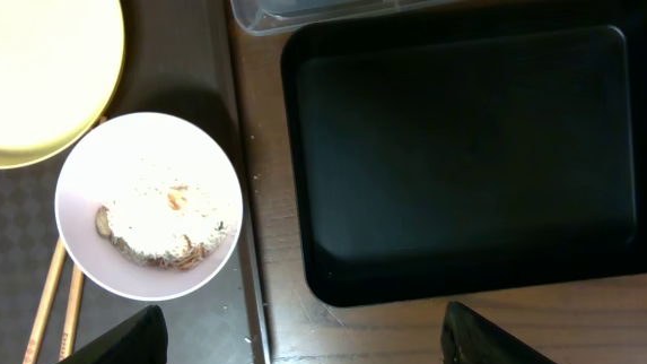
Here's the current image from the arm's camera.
Give the horizontal offset in the image from the fingertips to the black tray at (x=479, y=180). Report lengths in centimeters.
Answer:
right 13.8
Depth reading at the black tray at (x=479, y=180), in centimeters?
Answer:
27.9
